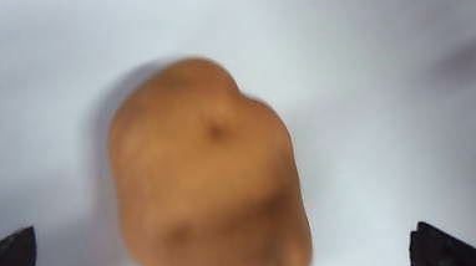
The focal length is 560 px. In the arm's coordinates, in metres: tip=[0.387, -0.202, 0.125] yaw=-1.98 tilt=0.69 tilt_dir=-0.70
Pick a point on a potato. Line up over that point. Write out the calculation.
Potato: pixel (208, 185)
Spot straight below the gripper: (192, 259)
Error right in the picture ~ 0.004 m
Error up in the picture ~ 0.023 m
Picture right, in the arm's axes = (cos(yaw), sin(yaw)) = (cos(-1.98), sin(-1.98)) = (-0.398, -0.917)
Picture up, in the arm's axes = (-sin(yaw), cos(yaw)) = (0.917, -0.398)
Move = error right * picture right + error up * picture up = 0.004 * (-0.398, -0.917) + 0.023 * (0.917, -0.398) = (0.019, -0.013) m
New position = tip + move = (0.387, -0.202) + (0.019, -0.013) = (0.406, -0.215) m
Distance to move = sqrt(0.019**2 + (-0.013)**2) = 0.023 m
Already lined up (within 0.02 m)? 0.023 >= 0.02, so no
